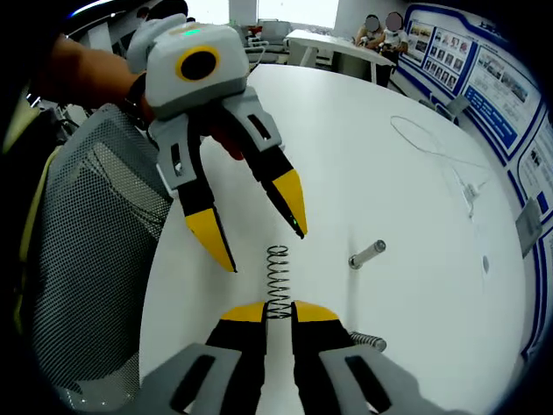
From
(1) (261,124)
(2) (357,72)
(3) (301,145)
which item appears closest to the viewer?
(1) (261,124)

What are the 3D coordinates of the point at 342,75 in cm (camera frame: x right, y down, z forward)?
(23.8, -49.2, 52.8)

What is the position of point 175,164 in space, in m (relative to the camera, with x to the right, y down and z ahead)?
(-0.073, -0.032, 0.119)

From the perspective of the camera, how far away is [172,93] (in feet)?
0.305

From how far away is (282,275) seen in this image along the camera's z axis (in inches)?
7.26

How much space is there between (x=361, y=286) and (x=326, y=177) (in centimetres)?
15.3

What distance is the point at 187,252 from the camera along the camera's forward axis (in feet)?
0.626

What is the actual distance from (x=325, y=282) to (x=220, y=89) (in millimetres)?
204

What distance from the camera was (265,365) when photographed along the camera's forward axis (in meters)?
0.133

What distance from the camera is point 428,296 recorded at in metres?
0.166

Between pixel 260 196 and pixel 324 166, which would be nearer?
pixel 260 196

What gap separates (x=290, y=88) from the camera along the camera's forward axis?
41.4cm

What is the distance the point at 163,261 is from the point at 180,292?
4.4 cm

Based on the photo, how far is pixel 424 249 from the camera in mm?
201

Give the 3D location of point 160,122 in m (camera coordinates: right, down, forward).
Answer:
(-0.091, -0.068, 0.114)

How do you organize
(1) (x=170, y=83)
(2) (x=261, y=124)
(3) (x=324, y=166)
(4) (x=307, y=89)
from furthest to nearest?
(4) (x=307, y=89) → (3) (x=324, y=166) → (2) (x=261, y=124) → (1) (x=170, y=83)

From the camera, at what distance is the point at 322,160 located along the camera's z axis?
0.273m

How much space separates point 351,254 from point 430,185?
0.247 meters

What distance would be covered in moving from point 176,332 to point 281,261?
14.4cm

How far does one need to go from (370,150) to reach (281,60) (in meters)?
3.272

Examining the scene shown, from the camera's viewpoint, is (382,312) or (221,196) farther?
(221,196)

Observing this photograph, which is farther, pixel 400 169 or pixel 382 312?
pixel 400 169

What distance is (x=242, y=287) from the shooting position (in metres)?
0.175
